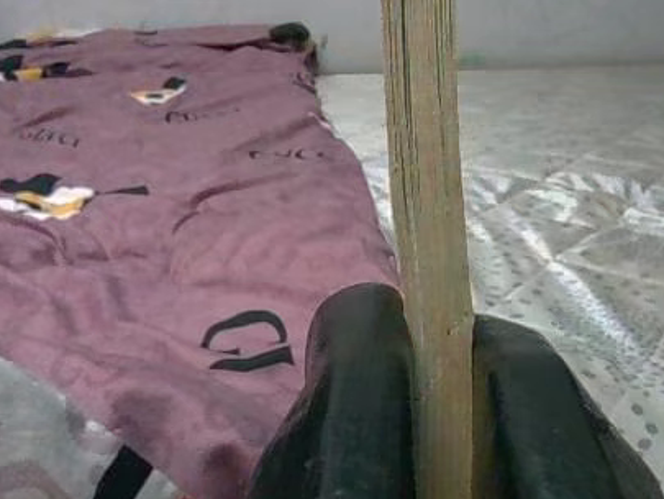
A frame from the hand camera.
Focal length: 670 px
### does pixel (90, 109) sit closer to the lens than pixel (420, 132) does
No.

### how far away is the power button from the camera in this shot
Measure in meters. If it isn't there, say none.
none

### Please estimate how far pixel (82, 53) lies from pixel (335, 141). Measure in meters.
0.682 metres.

